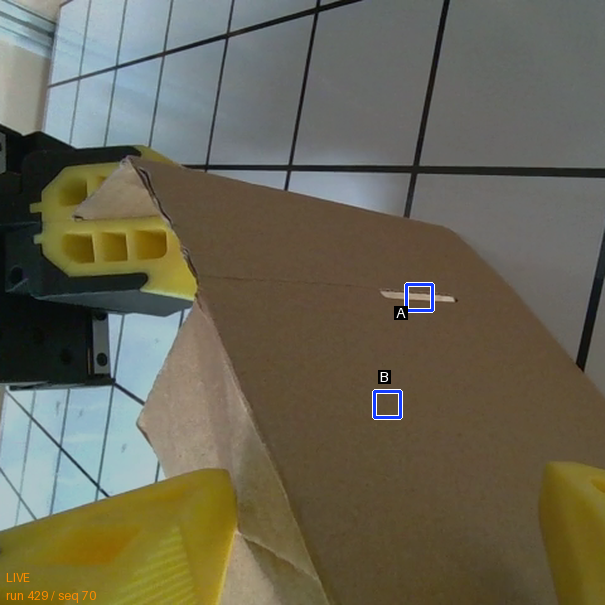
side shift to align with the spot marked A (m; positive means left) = -0.012
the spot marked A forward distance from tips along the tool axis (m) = 0.076
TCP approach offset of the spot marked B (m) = 0.021
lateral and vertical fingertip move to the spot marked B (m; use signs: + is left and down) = (-0.001, -0.004)
